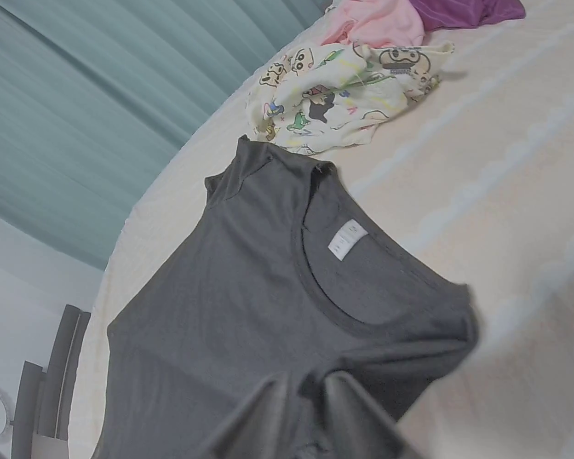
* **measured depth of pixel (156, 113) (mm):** 1363
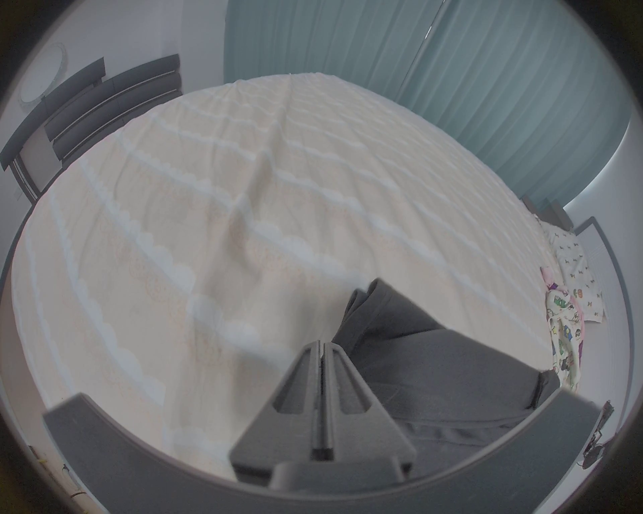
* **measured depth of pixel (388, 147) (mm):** 290
